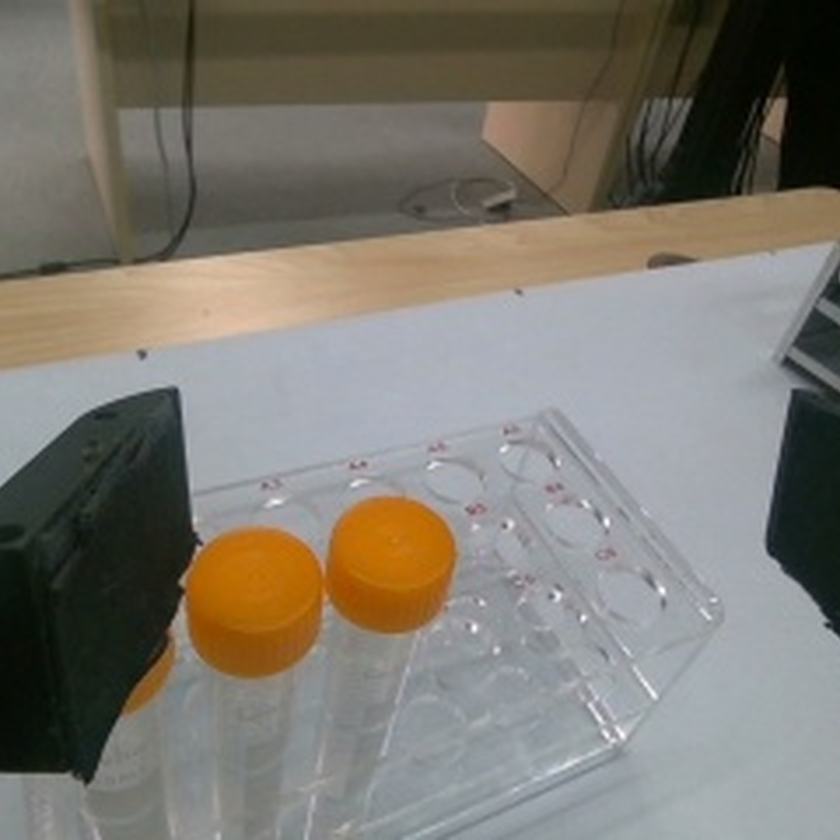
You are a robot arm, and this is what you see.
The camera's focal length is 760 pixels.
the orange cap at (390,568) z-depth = 0.119 m
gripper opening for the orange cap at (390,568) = 0.019 m
